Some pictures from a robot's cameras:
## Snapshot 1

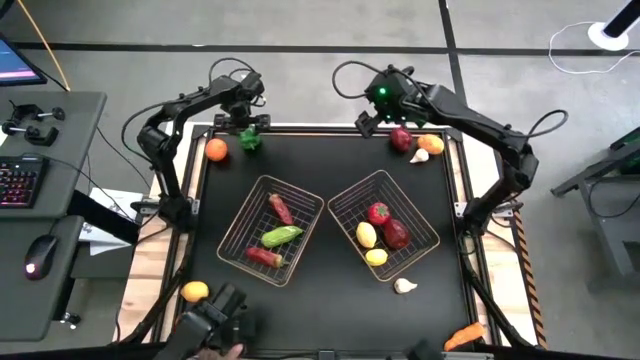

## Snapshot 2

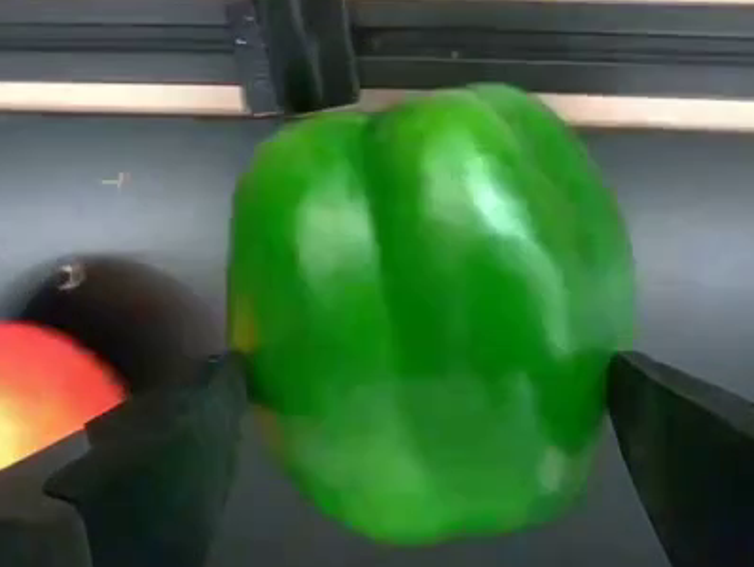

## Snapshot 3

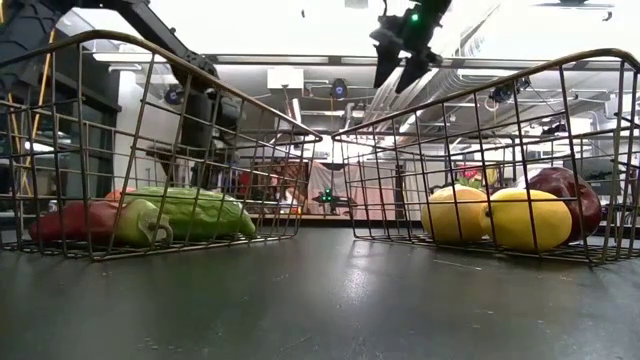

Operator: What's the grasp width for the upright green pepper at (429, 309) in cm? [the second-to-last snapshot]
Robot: 7 cm
